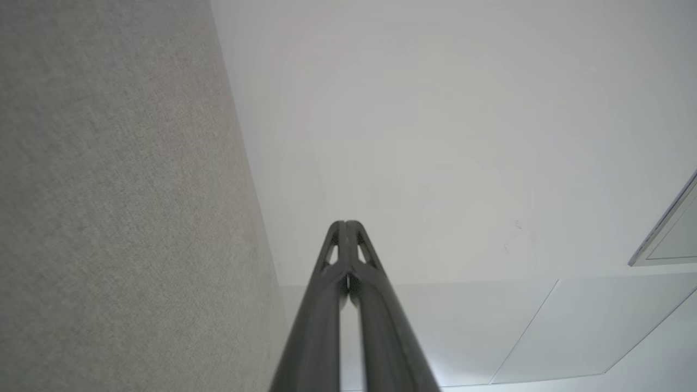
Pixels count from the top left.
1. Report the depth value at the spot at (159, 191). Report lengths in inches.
~8 inches
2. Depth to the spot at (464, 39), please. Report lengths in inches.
~19 inches
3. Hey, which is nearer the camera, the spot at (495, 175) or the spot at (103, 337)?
The spot at (103, 337)
